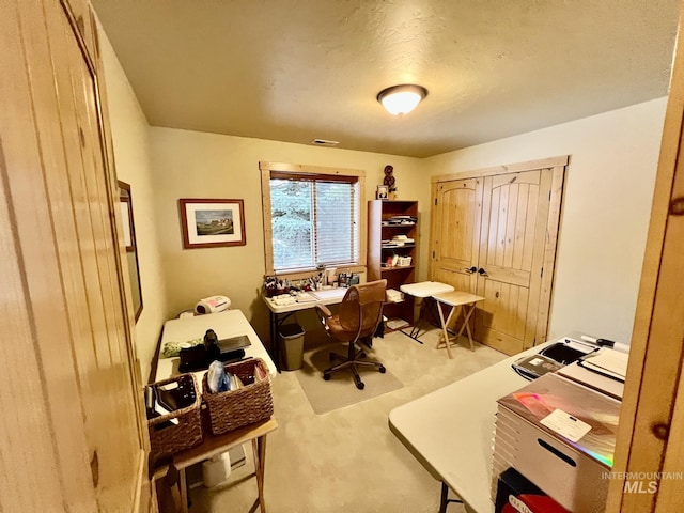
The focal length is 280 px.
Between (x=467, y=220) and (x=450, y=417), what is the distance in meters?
2.84

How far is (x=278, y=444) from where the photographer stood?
196 centimetres

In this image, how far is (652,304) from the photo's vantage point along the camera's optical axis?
35 cm

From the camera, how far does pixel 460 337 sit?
11.8ft

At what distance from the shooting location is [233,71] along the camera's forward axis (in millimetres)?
1566

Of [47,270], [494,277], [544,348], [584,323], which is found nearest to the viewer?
[47,270]

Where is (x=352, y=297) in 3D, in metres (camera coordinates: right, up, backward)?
(0.09, -0.38, -2.53)

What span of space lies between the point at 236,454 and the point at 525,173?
11.6 feet

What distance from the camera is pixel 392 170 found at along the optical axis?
3.76 m

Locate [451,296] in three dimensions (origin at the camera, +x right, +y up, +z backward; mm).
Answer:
(1302, -476, -3273)

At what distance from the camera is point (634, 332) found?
0.37 meters

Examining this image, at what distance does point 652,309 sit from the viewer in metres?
0.35

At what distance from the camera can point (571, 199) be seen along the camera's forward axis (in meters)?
2.52

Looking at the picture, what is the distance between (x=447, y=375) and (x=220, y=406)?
7.65 ft

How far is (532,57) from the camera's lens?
1.45 m

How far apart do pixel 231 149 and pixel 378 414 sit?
111 inches

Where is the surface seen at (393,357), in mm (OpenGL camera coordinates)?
(585, -1140, -3107)

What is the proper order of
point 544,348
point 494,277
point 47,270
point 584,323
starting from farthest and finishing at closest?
1. point 494,277
2. point 584,323
3. point 544,348
4. point 47,270

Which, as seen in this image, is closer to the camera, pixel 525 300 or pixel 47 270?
pixel 47 270

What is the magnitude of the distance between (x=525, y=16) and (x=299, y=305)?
253cm

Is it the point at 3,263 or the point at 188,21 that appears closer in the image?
the point at 3,263

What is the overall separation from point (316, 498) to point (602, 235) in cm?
294
